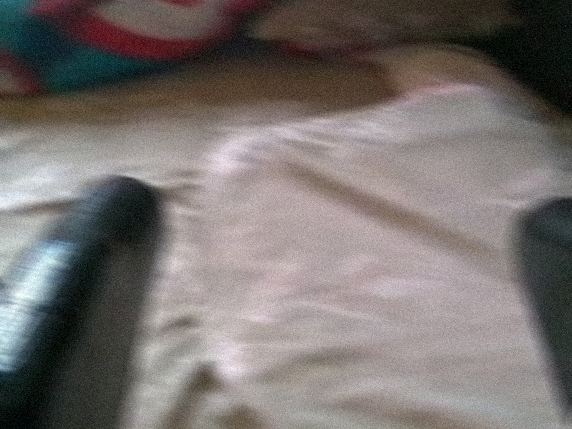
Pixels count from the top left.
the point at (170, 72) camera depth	945 millimeters
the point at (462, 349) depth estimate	405 millimeters
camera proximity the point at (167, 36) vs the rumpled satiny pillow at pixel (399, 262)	the rumpled satiny pillow at pixel (399, 262)
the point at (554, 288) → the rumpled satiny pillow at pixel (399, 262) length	393 millimeters
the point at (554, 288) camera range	89 millimeters
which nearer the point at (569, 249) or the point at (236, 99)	the point at (569, 249)
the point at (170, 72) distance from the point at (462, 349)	690 millimeters
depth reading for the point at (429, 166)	571 millimeters
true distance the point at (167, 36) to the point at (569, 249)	870 millimeters
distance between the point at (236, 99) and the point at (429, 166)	398 millimeters
